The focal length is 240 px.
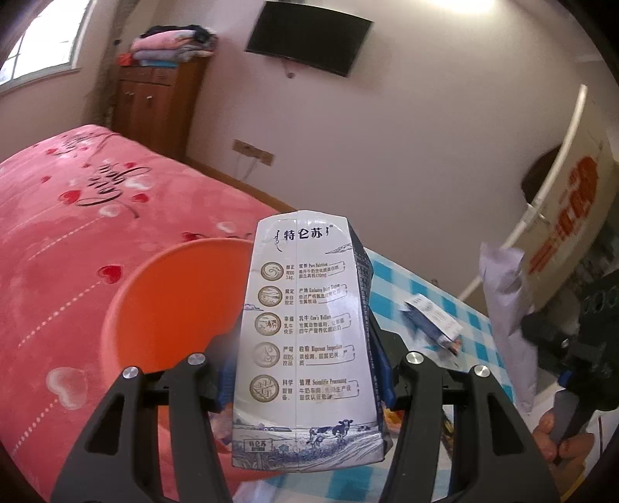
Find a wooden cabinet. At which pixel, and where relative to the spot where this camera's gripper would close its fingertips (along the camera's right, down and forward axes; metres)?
(155, 112), offset (-1.133, -1.089, 1.156)

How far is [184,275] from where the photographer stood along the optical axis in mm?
218

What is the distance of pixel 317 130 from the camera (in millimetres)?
1371

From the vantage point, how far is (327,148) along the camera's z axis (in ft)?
4.65

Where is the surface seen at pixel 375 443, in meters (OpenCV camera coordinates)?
(0.023, 0.063, 0.057)

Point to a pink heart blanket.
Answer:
(77,232)

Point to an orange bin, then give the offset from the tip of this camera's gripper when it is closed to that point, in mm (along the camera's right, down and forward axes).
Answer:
(170, 302), offset (-133, 14, 72)

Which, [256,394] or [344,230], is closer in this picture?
[256,394]

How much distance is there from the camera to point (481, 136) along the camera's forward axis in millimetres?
1012

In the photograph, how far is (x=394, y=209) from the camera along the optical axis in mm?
1472

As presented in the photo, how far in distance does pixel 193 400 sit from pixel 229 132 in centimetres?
185.4

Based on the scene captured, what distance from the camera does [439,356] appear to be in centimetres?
36.3

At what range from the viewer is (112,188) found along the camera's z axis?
529 mm

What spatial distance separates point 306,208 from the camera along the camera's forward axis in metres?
1.69

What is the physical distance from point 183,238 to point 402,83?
1.38m

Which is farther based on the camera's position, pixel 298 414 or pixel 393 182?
pixel 393 182

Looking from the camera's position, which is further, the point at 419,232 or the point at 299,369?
the point at 419,232

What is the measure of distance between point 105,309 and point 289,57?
1528 mm

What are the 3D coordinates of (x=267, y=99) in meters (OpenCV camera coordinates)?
(-0.259, -1.033, 1.346)

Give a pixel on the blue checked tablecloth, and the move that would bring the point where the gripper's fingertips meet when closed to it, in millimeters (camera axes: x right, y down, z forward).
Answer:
(476,325), offset (488, 173, 397)

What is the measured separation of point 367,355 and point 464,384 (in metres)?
0.04

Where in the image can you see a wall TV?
(310,39)
